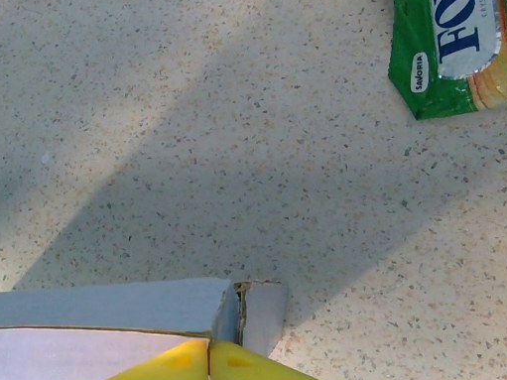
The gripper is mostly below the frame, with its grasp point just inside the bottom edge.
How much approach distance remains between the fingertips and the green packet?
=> Roughly 0.166 meters ahead of the tips.
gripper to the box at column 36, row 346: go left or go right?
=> The box? left.
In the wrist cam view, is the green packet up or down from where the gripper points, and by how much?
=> Shift 0.057 meters up to line up.
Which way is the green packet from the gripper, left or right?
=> Right, that's it.
